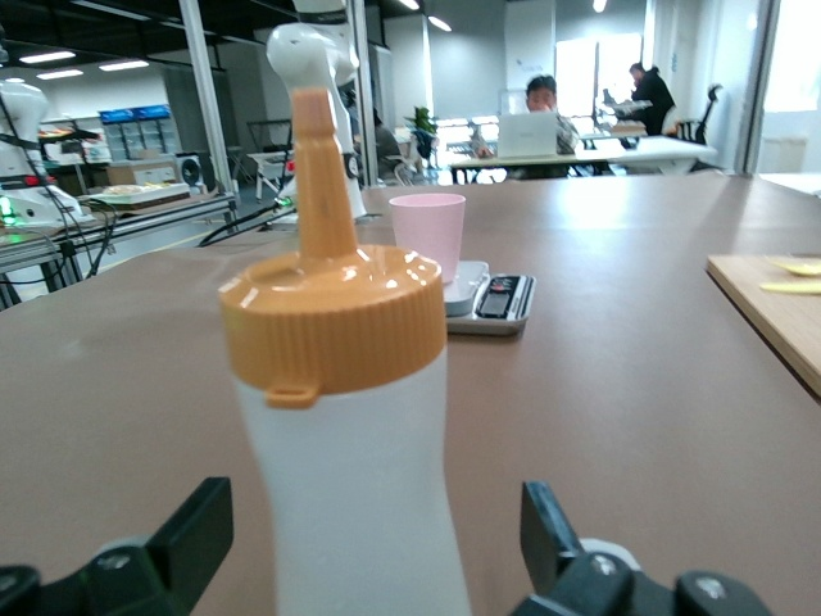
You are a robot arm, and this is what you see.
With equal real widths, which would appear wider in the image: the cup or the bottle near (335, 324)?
The bottle
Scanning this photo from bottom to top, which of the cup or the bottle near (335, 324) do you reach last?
The cup
